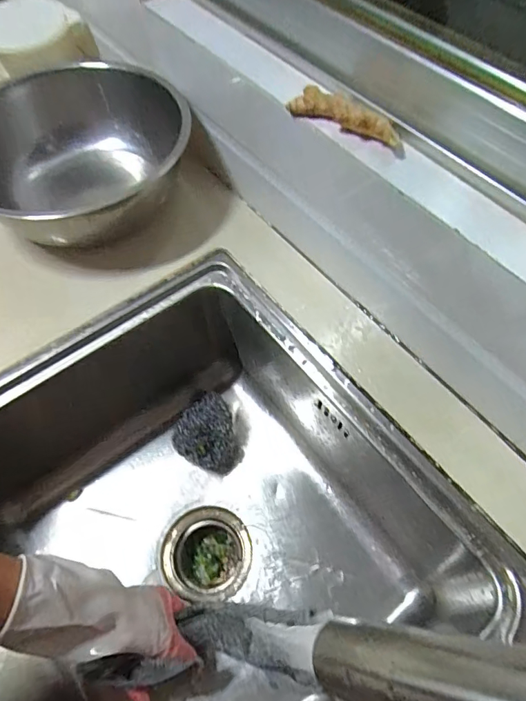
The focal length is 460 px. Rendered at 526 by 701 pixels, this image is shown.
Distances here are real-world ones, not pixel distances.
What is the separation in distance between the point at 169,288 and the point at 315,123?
0.240 m

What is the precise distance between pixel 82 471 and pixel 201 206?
38.2cm

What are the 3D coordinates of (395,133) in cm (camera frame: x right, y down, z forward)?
(11.1, -18.3, 38.8)

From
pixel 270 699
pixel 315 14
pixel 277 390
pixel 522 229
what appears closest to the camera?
pixel 522 229

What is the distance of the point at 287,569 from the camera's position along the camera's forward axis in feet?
1.873

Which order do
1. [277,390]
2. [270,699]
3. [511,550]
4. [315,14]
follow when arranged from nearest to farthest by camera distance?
[511,550] < [315,14] < [270,699] < [277,390]

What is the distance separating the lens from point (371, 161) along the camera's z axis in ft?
1.287

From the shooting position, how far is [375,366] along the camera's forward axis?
19.51 inches

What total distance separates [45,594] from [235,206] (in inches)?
18.36

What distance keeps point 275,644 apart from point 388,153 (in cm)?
51.7

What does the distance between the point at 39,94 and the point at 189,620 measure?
2.298 ft

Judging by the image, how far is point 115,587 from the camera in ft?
1.410

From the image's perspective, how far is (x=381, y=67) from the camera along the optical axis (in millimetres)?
438

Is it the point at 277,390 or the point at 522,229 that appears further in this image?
the point at 277,390

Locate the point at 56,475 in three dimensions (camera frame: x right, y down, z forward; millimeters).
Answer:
(-263, 159, 592)

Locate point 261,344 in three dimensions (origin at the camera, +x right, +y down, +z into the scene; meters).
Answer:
(-0.003, -0.009, 0.667)

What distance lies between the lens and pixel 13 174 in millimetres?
592

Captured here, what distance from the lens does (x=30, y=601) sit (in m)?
0.369

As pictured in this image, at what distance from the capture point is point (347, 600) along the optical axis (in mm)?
545

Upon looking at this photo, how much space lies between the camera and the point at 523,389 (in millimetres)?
392

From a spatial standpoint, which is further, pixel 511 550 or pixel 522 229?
pixel 511 550
